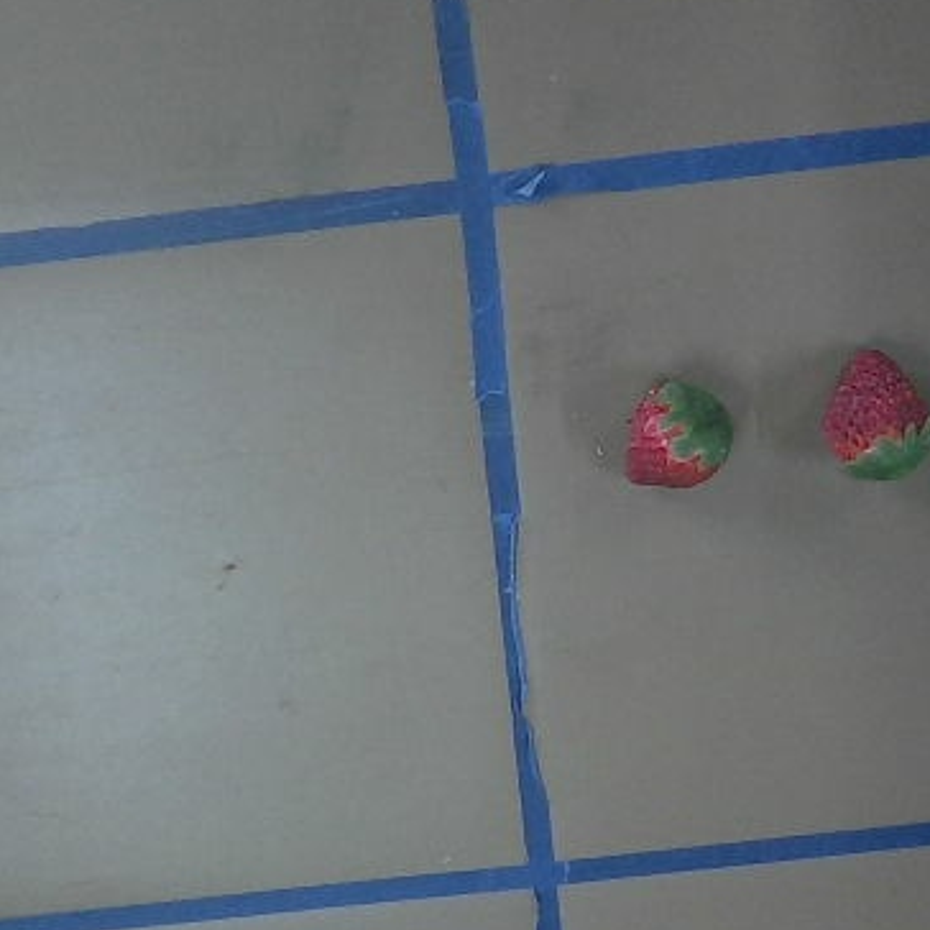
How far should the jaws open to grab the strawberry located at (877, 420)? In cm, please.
roughly 3 centimetres
